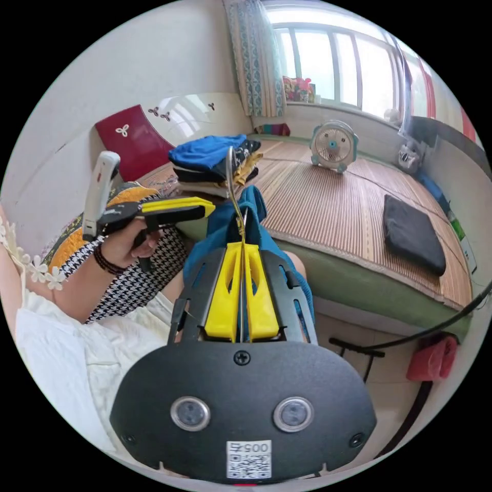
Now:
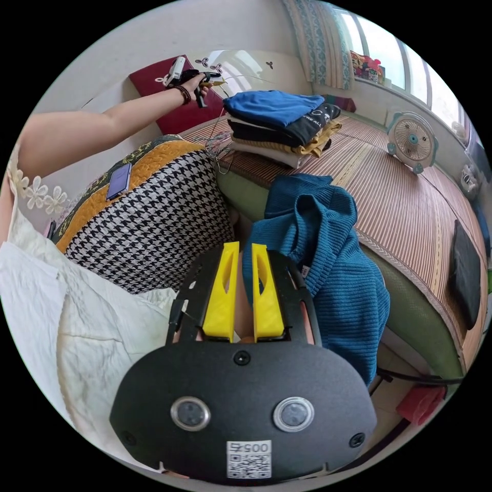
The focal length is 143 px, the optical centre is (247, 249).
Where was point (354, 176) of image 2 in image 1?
[275, 192]
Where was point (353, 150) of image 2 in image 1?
[278, 171]
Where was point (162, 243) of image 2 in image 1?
[131, 273]
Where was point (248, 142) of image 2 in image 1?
[190, 183]
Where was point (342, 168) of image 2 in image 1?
[265, 189]
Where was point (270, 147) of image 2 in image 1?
[205, 185]
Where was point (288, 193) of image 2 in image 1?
[221, 217]
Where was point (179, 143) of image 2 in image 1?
[137, 189]
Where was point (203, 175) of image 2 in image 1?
hidden
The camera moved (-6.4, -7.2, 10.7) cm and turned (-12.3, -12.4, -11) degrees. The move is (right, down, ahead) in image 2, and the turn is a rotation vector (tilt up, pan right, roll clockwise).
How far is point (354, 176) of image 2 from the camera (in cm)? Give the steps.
Same point in image 1: (275, 192)
Lens distortion: too large to triangulate
Depth ≈ 35.3 cm
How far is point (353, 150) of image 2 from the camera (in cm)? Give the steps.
Same point in image 1: (278, 171)
Lens distortion: too large to triangulate
Depth ≈ 42.3 cm
